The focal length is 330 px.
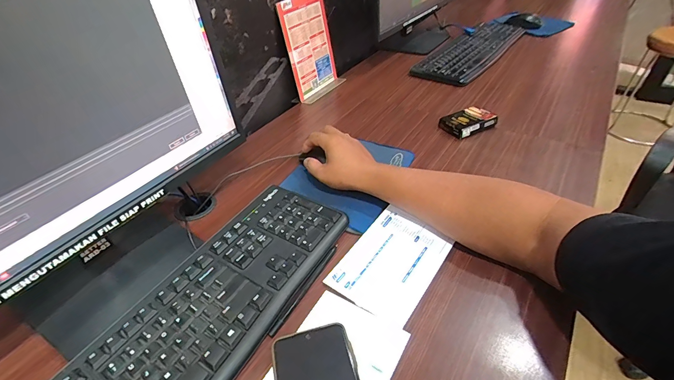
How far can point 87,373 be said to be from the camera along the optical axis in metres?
0.328

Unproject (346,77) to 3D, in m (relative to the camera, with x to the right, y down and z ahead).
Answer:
(0.024, -0.299, 0.879)

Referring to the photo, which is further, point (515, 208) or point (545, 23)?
point (545, 23)

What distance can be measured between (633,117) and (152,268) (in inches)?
111.21

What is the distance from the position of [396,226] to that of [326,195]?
0.124 metres

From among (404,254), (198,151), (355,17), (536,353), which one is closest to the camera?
(536,353)

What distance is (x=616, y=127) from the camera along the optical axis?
2.093 metres

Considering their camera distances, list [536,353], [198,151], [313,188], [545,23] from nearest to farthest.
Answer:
1. [536,353]
2. [198,151]
3. [313,188]
4. [545,23]

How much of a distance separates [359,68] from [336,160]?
19.31 inches

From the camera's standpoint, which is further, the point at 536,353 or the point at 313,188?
the point at 313,188

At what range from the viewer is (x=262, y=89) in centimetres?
72.1

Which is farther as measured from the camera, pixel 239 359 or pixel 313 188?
pixel 313 188

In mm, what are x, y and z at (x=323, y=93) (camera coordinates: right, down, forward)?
(-35, -243, 836)

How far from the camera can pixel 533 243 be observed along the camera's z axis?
0.369m

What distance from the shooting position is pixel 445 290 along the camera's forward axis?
1.282 ft

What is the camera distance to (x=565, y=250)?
0.337m

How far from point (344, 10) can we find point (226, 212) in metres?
0.628

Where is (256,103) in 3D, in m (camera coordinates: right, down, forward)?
(-0.174, -0.186, 0.717)

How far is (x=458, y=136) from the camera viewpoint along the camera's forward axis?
2.045 ft

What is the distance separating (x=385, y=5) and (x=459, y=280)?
976 millimetres

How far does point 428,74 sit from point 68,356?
84.6cm

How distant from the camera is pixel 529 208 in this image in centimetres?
37.3

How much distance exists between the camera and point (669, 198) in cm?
103.3
